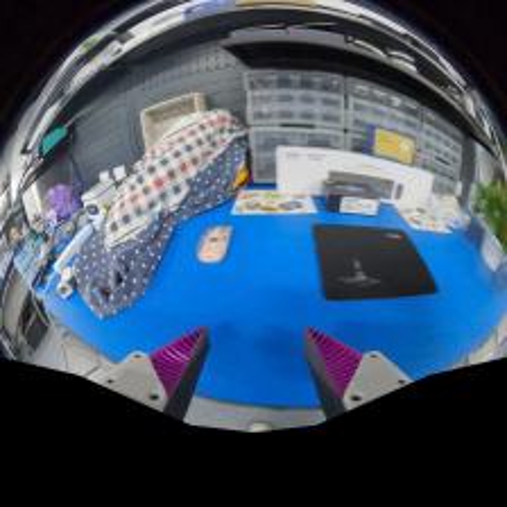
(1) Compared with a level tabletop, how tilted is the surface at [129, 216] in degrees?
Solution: 67
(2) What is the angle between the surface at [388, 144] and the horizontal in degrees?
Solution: 89
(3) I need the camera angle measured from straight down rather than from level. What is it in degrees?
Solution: 50
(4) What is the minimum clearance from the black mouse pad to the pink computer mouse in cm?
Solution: 17
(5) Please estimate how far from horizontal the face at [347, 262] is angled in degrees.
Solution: 1
